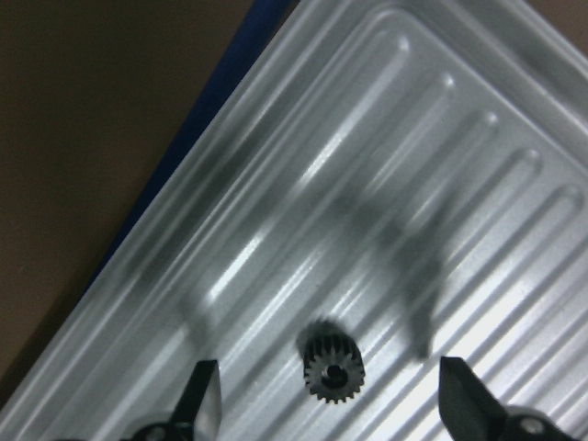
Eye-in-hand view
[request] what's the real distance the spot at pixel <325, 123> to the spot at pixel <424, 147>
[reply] ~3.5 centimetres
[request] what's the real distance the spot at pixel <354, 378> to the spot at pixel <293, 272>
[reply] ~4.2 centimetres
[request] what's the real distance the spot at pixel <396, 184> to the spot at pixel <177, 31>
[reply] ~8.9 centimetres
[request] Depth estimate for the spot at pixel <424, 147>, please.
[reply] About 14.5 centimetres.
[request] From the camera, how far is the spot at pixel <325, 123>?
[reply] Around 14.4 centimetres.
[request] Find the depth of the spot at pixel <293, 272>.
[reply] Maybe 15.3 centimetres.
